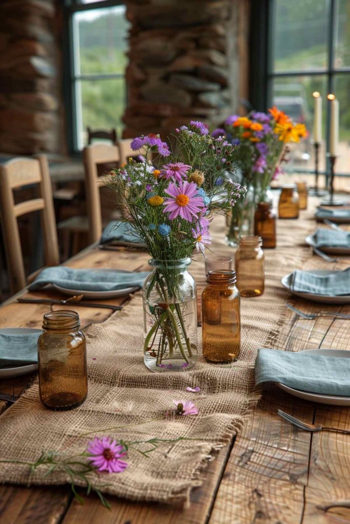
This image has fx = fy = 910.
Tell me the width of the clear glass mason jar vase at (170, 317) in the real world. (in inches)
3.1 inches.

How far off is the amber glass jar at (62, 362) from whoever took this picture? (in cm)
125.0 centimetres.

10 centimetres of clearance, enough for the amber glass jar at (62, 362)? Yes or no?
Yes.

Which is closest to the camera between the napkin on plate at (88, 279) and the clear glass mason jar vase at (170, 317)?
The clear glass mason jar vase.

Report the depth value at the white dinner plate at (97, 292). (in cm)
168.3 centimetres.

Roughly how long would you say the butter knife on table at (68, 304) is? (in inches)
7.6 inches.

